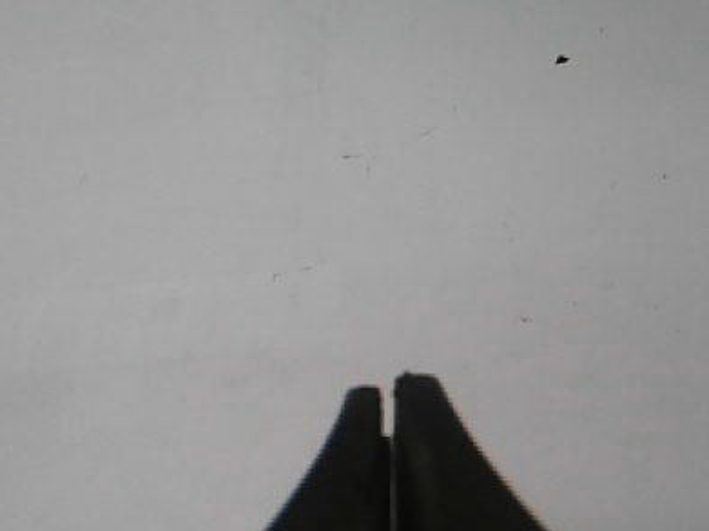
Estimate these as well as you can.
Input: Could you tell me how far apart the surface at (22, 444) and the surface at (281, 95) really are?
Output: About 167 millimetres.
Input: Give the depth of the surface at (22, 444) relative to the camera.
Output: About 336 millimetres.
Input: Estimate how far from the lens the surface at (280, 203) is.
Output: About 356 millimetres.
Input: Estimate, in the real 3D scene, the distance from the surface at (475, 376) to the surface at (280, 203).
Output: About 102 millimetres.
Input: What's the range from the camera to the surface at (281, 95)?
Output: About 370 millimetres.
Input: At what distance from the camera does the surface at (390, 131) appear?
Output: About 360 millimetres.
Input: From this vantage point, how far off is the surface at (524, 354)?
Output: About 329 millimetres.
